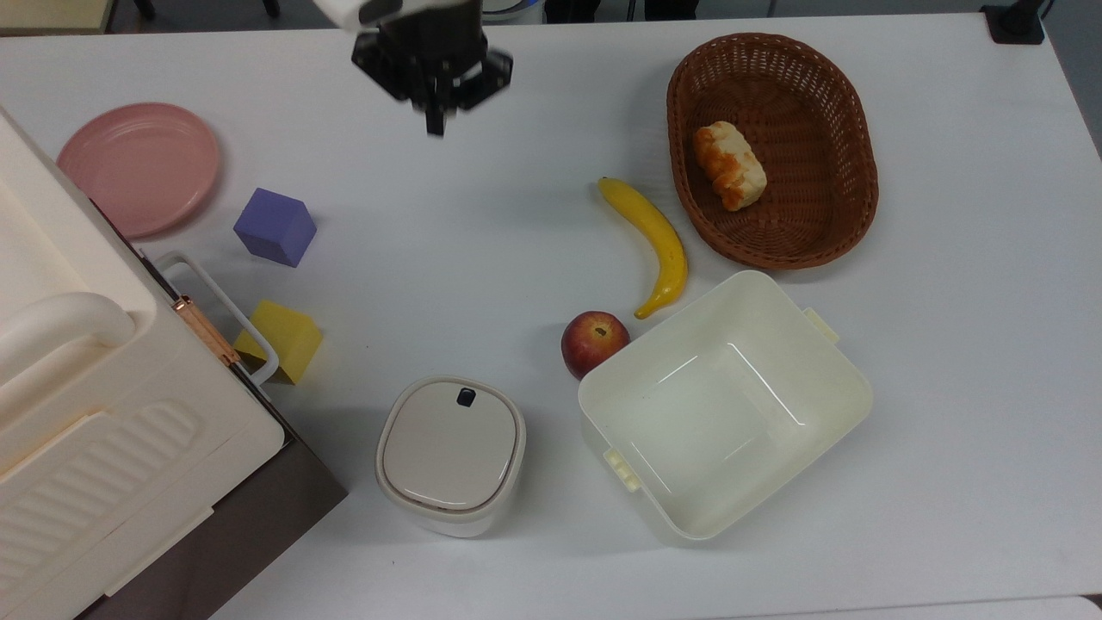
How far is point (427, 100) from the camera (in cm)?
63.3
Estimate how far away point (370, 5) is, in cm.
47.1
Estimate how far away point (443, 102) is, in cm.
63.3
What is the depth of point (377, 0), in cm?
47.1
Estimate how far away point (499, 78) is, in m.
0.599
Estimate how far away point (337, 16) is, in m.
0.466
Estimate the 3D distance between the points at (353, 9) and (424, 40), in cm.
7.8
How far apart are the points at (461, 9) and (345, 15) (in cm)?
8.9
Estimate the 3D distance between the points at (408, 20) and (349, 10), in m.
0.065
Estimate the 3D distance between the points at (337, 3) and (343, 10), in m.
0.006
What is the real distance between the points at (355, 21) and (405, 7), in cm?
3.5
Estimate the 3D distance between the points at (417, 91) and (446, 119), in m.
0.043
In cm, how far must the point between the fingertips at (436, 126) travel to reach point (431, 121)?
2.0
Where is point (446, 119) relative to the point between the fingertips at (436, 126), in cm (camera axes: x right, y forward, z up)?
1.2, -2.1, 0.1
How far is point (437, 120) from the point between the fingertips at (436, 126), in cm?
2.6
